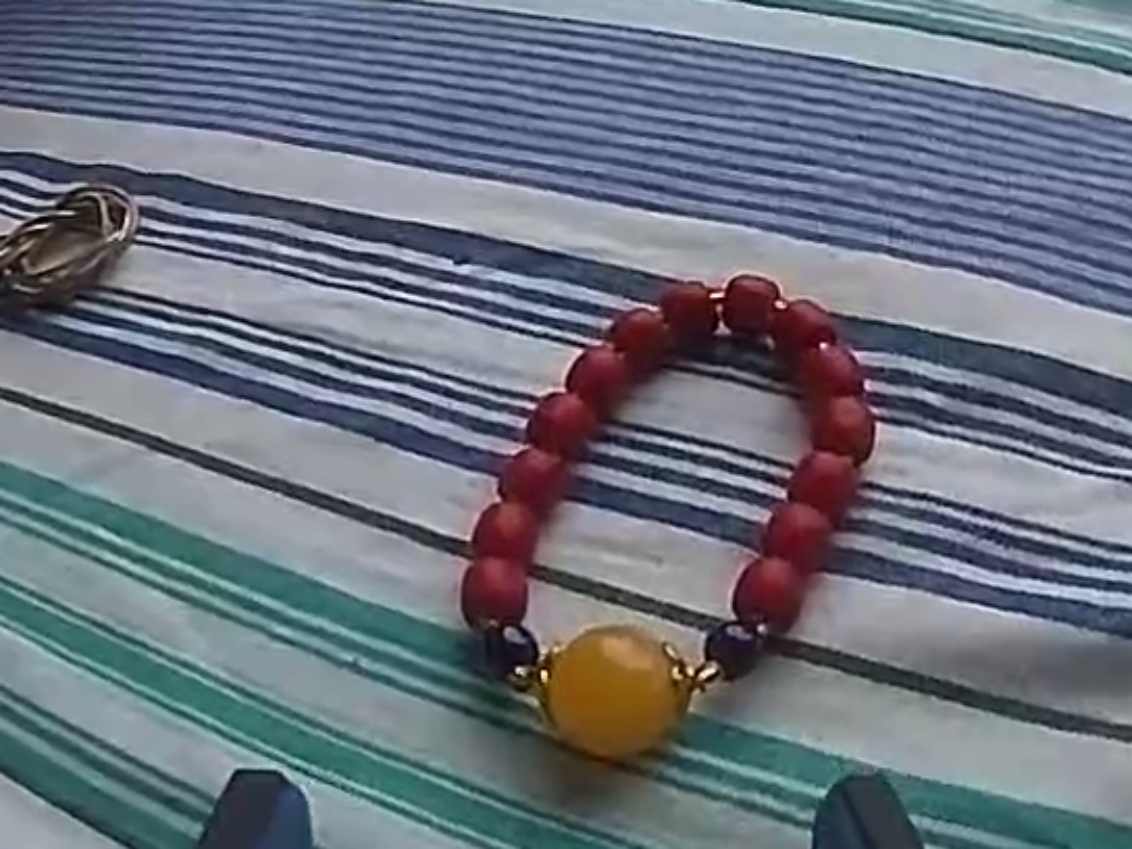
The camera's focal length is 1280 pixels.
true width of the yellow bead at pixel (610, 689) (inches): 0.7
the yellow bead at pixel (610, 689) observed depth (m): 0.155
